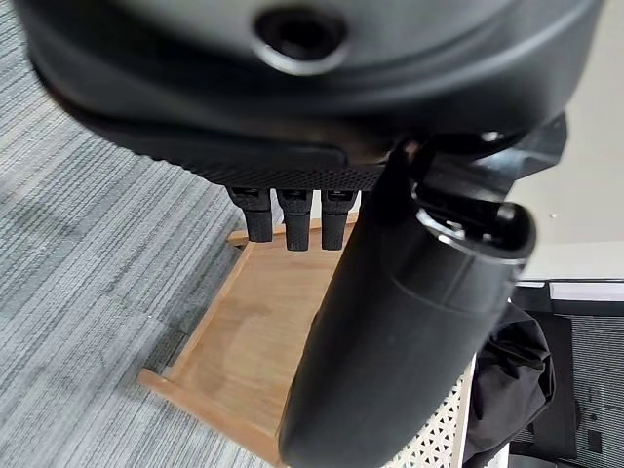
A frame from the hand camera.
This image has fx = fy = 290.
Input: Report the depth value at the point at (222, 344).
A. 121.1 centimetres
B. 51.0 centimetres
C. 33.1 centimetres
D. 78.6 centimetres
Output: B.
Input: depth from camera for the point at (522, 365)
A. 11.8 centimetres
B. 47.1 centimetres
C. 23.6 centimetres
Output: B.
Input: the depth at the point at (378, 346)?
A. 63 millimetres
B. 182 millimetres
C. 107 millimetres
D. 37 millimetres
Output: A.
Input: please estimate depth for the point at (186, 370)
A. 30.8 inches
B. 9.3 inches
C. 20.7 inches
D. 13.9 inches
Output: C.
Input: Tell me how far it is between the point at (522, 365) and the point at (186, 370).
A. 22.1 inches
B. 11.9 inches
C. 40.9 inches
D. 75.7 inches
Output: A.
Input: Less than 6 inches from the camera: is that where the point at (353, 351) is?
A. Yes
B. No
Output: A.
